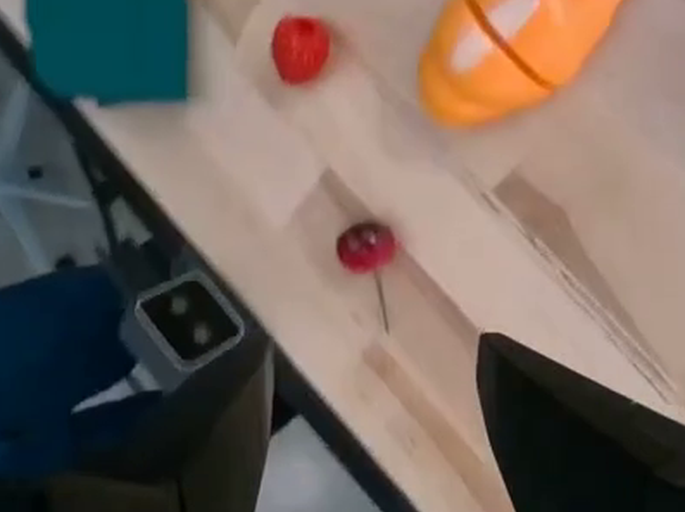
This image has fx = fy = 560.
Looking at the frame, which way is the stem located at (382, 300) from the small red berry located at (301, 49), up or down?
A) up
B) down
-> B) down
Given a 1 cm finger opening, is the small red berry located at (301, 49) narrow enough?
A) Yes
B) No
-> B) No
